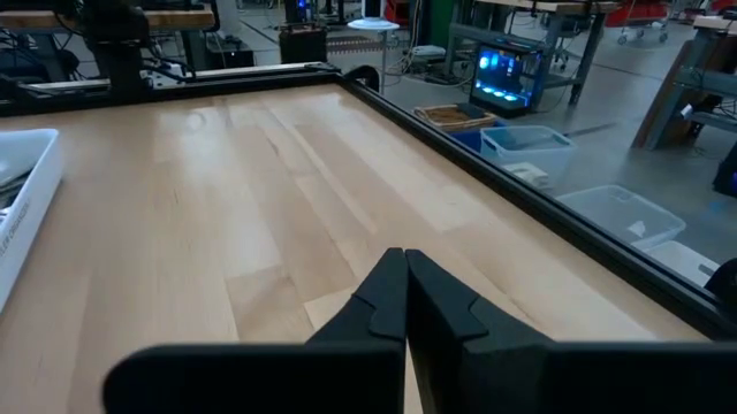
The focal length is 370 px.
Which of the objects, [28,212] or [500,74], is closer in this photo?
[28,212]

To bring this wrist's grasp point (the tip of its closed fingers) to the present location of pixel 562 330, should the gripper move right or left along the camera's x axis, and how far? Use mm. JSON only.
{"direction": "right", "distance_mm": 126}

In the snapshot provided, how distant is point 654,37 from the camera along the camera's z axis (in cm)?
486.7

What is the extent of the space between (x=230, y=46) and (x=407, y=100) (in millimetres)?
1697

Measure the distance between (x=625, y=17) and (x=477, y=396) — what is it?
235.30 inches

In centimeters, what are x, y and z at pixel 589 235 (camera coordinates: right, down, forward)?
(19.7, 2.5, 32.9)

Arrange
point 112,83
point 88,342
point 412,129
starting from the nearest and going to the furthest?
1. point 88,342
2. point 412,129
3. point 112,83

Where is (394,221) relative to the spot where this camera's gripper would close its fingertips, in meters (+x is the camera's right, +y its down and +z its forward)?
(0.017, -0.005, 0.250)

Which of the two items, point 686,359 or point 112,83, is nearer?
point 686,359

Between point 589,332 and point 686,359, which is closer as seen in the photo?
point 686,359

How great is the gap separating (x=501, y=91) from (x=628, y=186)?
1.282 meters

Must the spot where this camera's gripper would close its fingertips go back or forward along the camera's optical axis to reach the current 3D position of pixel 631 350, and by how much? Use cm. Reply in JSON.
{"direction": "back", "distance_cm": 7.4}

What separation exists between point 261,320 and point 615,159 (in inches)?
117.65

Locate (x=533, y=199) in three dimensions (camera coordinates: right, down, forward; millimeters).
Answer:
(168, -8, 374)

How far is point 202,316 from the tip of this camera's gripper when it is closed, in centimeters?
20.1

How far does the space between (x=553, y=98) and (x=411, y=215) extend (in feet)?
12.861

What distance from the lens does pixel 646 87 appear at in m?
3.996

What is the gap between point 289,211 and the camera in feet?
1.207

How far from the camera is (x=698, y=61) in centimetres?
244.5

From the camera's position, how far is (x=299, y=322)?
0.843 feet

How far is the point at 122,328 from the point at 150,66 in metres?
0.544

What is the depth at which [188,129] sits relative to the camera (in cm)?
52.6

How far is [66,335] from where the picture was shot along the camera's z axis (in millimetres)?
240

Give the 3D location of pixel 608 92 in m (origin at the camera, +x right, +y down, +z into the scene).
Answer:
(2.520, -1.192, 3.853)

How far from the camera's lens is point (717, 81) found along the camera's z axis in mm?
2396

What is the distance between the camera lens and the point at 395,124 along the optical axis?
568 mm

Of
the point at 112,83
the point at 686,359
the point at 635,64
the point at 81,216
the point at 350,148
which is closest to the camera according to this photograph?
the point at 686,359
